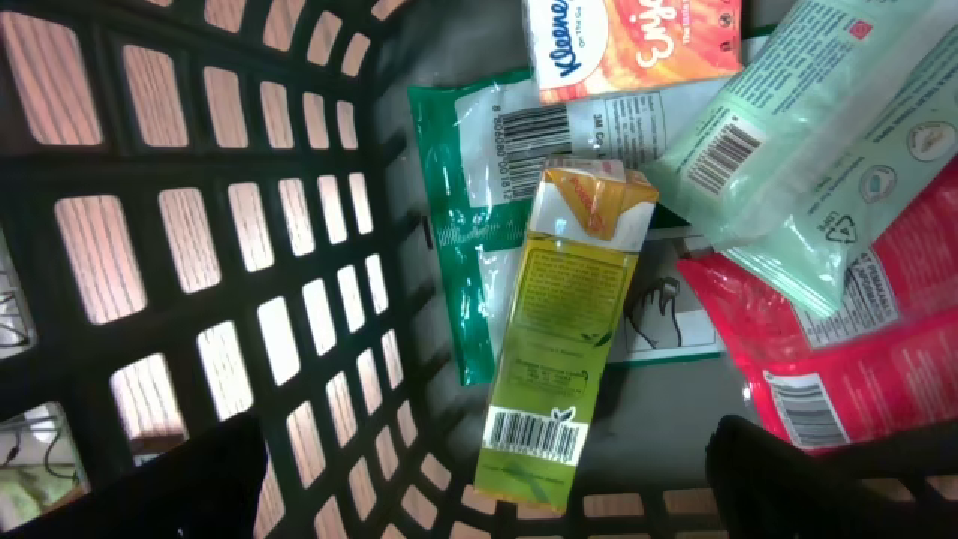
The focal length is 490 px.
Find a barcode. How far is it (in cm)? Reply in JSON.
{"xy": [806, 410], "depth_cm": 19.7}
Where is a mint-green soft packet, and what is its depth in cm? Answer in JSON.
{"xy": [780, 125], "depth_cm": 16.5}
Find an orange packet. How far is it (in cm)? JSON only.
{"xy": [609, 45], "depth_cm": 16.5}
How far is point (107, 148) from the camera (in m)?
0.100
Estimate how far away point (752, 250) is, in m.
0.169
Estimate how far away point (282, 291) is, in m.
0.151
